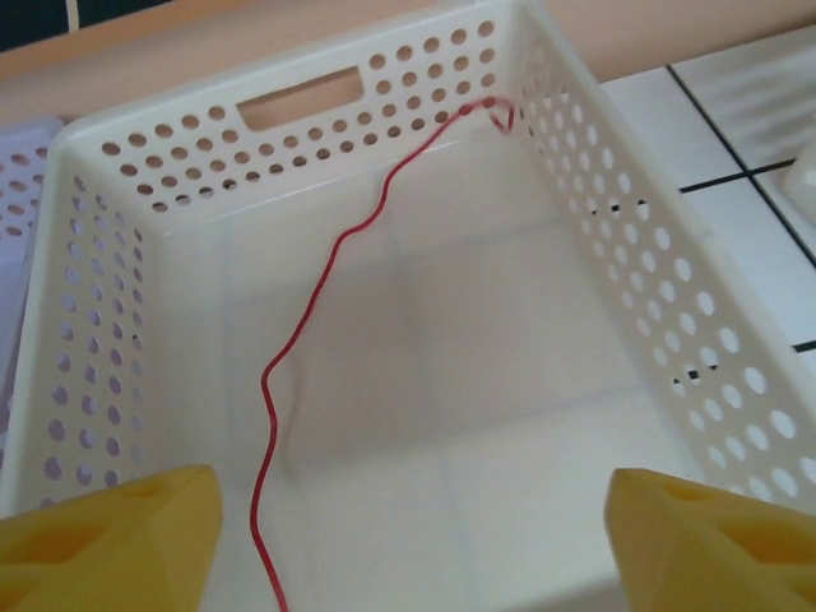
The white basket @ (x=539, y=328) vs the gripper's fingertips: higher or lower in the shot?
In the shot, the white basket @ (x=539, y=328) appears higher than the gripper's fingertips.
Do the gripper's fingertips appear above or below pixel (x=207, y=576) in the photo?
The gripper's fingertips appear above pixel (x=207, y=576) in the photo.
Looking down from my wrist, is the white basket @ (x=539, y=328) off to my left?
no
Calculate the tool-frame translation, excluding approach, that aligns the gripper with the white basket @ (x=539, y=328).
It's 6 centimeters to the right and 5 centimeters down.
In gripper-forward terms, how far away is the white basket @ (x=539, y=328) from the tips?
It's 15 centimeters.
